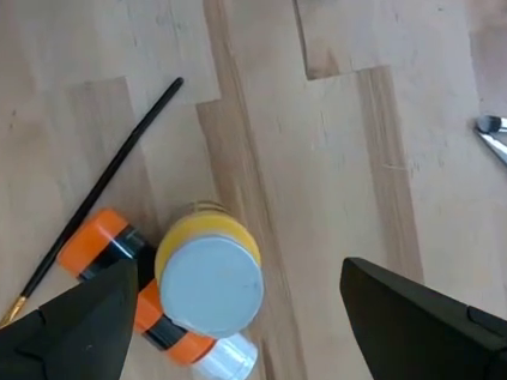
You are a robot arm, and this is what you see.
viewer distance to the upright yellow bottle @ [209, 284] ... 11cm
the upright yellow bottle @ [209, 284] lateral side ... left
